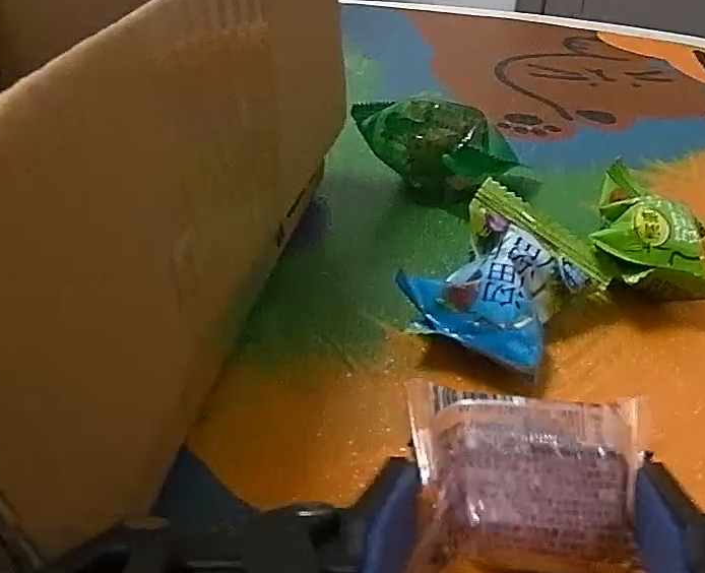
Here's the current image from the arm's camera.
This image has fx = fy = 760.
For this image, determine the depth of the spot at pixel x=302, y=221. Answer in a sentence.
From where the picture was taken, the spot at pixel x=302, y=221 is about 25.9 centimeters away.

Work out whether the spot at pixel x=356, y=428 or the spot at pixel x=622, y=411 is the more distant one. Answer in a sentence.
Of the pair the spot at pixel x=356, y=428 and the spot at pixel x=622, y=411, the one farther out is the spot at pixel x=356, y=428.

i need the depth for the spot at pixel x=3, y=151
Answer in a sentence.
From the lens, the spot at pixel x=3, y=151 is about 9.4 centimeters away.

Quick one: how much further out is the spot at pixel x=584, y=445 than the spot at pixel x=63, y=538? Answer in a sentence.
Subtracting the depth of the spot at pixel x=63, y=538 from that of the spot at pixel x=584, y=445 gives 2.8 centimeters.

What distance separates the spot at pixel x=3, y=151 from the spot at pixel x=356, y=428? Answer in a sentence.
Taking depth into account, the spot at pixel x=3, y=151 and the spot at pixel x=356, y=428 are 11.5 centimeters apart.

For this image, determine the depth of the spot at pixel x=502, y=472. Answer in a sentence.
Looking through the camera, the spot at pixel x=502, y=472 is about 13.9 centimeters away.

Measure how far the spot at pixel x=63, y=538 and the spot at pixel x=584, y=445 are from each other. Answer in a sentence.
The spot at pixel x=63, y=538 and the spot at pixel x=584, y=445 are 9.6 centimeters apart.

